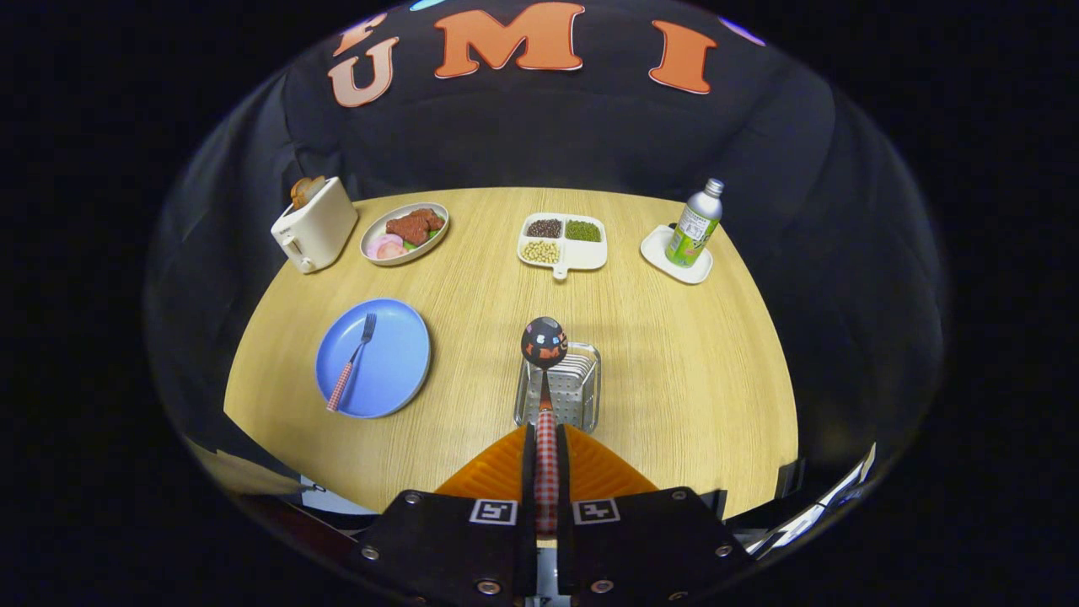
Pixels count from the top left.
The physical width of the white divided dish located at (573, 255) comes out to 15.7 cm.
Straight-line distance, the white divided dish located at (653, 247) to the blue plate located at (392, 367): 49.9 cm.
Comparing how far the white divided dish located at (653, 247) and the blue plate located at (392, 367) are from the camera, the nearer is the blue plate.
